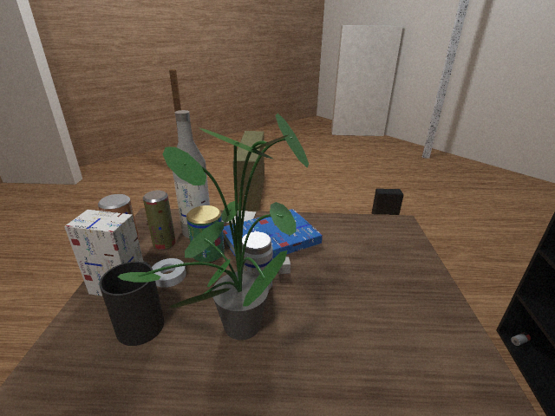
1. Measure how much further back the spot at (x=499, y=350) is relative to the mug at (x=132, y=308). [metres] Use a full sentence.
Along the optical axis, the spot at (x=499, y=350) is offset behind the mug at (x=132, y=308) by 0.745 m.
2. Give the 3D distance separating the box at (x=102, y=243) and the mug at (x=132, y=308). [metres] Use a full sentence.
Measured in 3D, the distance from the box at (x=102, y=243) to the mug at (x=132, y=308) is 0.138 m.
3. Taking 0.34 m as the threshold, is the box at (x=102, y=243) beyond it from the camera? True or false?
True
